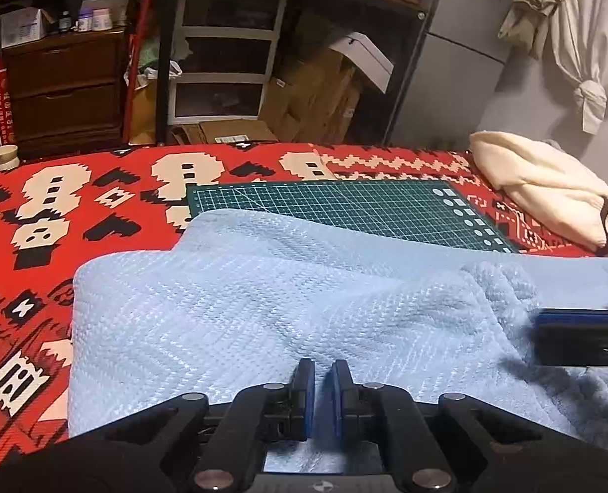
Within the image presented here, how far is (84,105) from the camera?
113.4 cm

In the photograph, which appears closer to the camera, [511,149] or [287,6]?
[511,149]

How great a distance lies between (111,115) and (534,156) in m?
1.338

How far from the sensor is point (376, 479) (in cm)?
5.8

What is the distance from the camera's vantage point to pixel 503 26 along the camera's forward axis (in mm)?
1172

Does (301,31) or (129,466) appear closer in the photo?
(129,466)

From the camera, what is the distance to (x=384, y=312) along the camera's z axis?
6.43 inches

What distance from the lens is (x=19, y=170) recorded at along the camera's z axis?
0.285 m

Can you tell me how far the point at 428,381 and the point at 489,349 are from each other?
0.129ft

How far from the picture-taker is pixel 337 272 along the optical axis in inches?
7.09

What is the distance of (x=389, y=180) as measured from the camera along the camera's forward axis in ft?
1.270

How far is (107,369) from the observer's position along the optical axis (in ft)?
0.391

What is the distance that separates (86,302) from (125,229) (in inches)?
4.83

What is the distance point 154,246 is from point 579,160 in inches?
61.58

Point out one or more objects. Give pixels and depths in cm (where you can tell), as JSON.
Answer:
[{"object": "red patterned blanket", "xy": [1, 247]}, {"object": "green cutting mat", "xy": [349, 202], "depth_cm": 33.5}, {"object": "light blue cloth", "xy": [235, 316], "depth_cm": 14.5}]

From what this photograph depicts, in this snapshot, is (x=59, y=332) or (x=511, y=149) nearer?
(x=59, y=332)

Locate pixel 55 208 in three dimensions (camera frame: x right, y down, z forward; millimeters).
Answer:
(-203, -37, 253)

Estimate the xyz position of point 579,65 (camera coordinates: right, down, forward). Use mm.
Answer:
(1017, -731, 997)
